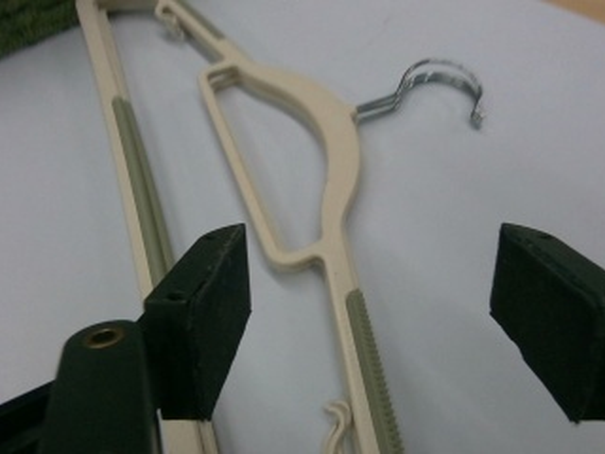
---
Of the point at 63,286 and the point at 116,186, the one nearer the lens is the point at 63,286.
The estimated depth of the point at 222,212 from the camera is 8.5 inches.
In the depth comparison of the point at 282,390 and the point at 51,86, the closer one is the point at 282,390.
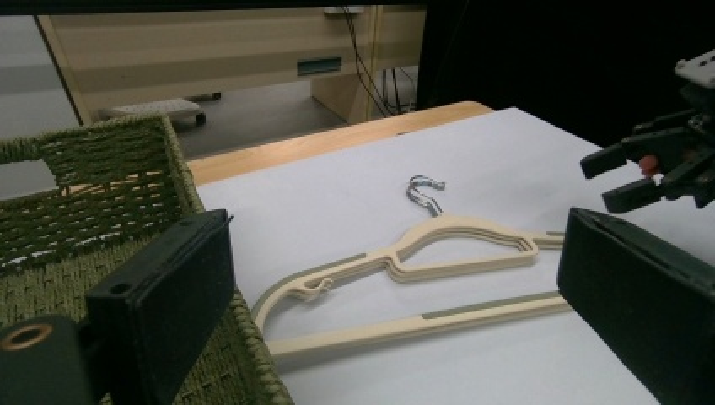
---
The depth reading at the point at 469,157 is 21.3 inches.
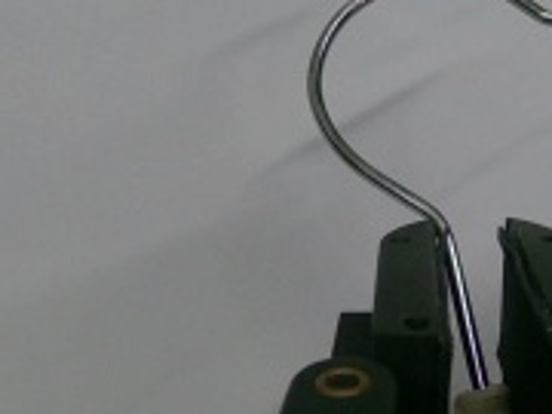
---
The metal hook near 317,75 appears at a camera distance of 6.2 inches.
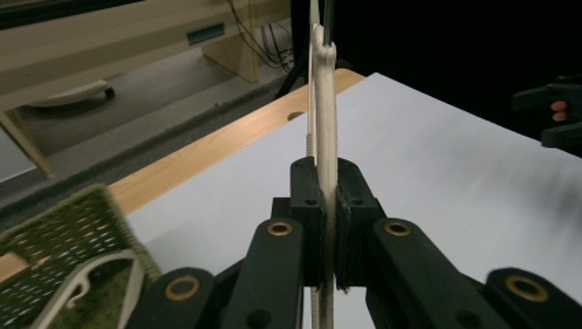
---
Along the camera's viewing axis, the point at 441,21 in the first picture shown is 11.5 inches out.
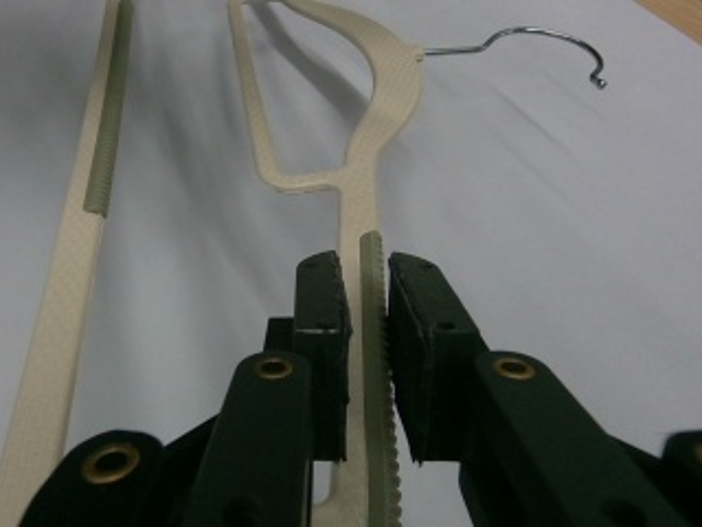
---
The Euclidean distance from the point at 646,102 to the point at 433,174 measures 5.4 inches.
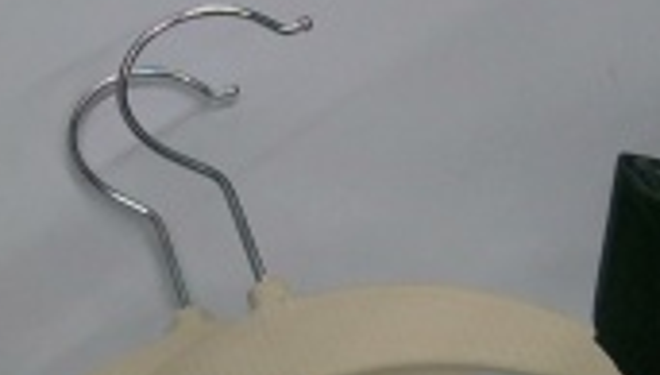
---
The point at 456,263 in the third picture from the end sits 14.7 inches from the camera.
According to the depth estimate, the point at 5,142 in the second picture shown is 10.4 inches from the camera.
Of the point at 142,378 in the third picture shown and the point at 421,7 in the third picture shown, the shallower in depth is the point at 142,378 in the third picture shown.
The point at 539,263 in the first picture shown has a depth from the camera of 3.2 inches.
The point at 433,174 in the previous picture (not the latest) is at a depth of 8.6 inches.
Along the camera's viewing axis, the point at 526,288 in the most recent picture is 9.4 inches out.
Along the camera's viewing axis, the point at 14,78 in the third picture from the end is 41.9 inches out.
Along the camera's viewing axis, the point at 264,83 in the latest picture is 10.1 inches out.
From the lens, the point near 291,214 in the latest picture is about 9.2 inches away.
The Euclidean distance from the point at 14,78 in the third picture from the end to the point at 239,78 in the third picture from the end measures 42.6 inches.
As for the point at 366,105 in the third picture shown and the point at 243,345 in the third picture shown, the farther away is the point at 366,105 in the third picture shown.
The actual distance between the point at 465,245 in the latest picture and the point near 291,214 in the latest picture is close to 1.9 inches.
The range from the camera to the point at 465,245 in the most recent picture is 9.5 inches.
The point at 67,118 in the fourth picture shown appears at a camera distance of 61.9 inches.
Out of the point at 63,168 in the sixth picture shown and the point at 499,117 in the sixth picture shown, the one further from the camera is the point at 499,117 in the sixth picture shown.
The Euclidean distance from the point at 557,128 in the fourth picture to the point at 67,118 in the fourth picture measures 76.8 inches.
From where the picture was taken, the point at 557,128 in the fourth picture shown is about 13.0 inches away.
